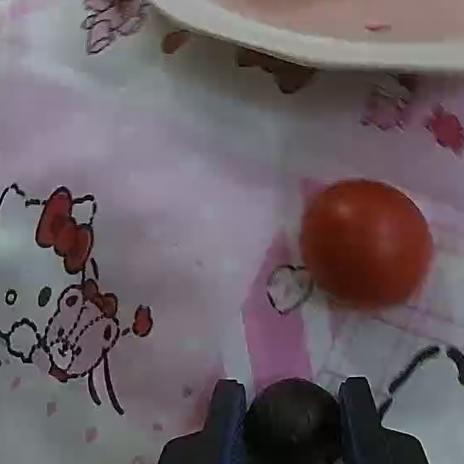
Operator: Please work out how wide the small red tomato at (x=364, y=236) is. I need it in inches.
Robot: 1.2 inches
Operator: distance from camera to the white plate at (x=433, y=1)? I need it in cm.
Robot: 14.1 centimetres
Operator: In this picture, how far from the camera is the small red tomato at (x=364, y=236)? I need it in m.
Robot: 0.113 metres
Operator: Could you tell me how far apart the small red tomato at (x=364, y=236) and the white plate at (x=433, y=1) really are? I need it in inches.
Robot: 3.4 inches
